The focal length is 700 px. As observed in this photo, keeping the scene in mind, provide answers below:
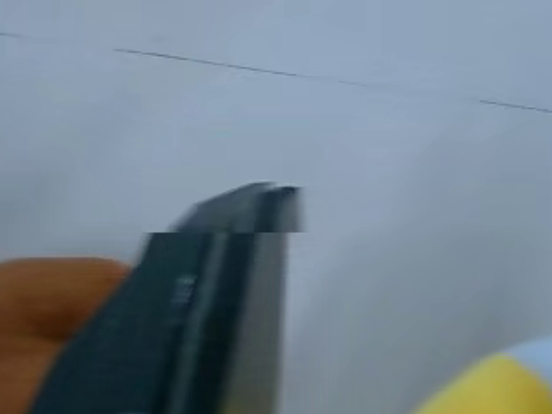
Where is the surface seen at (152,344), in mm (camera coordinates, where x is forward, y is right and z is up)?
(64, -11, -12)

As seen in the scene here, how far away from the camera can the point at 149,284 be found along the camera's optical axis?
7.1 cm

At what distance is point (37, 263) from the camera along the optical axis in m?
0.20

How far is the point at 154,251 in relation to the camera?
0.08 m

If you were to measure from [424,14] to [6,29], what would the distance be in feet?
0.65

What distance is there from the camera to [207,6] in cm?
33.2

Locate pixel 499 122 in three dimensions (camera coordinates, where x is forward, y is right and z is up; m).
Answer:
(0.252, 0.084, 0.031)

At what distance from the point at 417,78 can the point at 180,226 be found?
21.3 centimetres

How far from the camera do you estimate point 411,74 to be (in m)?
0.28

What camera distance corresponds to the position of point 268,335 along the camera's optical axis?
0.08m

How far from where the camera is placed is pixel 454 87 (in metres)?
0.27

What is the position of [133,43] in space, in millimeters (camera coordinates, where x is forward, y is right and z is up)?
(318, -64, 74)

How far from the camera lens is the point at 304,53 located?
0.30 meters

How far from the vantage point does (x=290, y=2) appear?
1.071 feet
